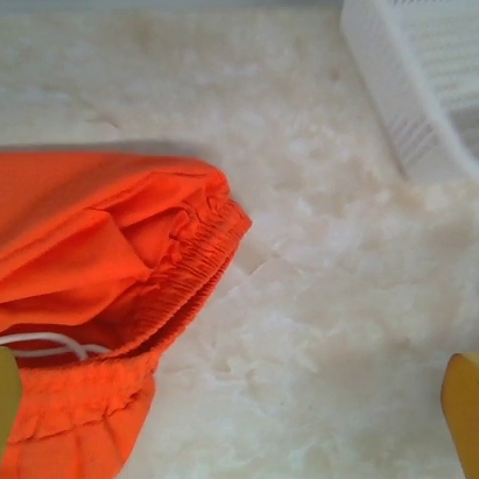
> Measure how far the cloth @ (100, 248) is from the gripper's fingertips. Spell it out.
twenty-two centimetres
